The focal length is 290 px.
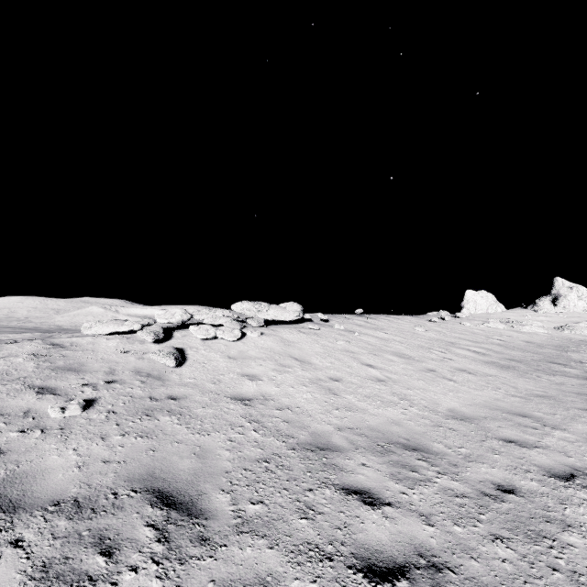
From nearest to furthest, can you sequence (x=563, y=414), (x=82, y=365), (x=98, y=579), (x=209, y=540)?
(x=98, y=579) → (x=209, y=540) → (x=82, y=365) → (x=563, y=414)

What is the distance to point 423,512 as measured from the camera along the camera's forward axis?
3.72 meters

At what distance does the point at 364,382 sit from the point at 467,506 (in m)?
4.25

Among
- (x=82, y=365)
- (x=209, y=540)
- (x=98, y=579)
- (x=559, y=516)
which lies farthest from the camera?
(x=82, y=365)

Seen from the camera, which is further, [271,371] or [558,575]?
[271,371]

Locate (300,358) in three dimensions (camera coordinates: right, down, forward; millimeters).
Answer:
(216, 2026, 9195)

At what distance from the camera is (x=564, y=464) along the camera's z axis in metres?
5.23

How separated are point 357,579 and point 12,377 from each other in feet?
22.8

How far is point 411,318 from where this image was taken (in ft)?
64.9

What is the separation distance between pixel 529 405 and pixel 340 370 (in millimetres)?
5192

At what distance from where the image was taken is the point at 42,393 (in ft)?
17.5

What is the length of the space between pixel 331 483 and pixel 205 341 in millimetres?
6554

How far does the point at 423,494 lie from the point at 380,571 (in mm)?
1597

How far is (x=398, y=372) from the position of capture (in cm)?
941

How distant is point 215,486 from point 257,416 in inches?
82.2

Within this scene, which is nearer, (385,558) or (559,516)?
(385,558)

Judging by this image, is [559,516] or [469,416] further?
[469,416]

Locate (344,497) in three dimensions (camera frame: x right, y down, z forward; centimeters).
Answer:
(66, 264, 379)

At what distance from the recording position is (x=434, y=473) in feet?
15.1

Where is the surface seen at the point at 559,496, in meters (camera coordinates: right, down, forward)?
(3.93, 2.99, 4.32)

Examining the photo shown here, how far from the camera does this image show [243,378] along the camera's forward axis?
7418mm

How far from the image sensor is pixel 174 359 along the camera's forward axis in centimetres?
756

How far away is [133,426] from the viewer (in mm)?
4742
